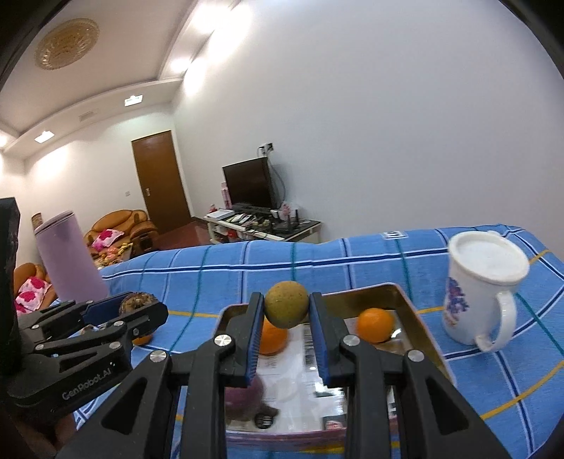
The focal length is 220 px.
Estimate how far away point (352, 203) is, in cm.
131.4
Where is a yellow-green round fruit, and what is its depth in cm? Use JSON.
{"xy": [286, 302], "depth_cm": 10.9}
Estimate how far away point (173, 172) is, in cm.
386.9
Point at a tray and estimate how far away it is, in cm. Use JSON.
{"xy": [310, 421], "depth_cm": 13.4}
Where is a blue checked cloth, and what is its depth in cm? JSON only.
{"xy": [408, 255], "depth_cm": 25.8}
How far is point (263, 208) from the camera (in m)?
1.837
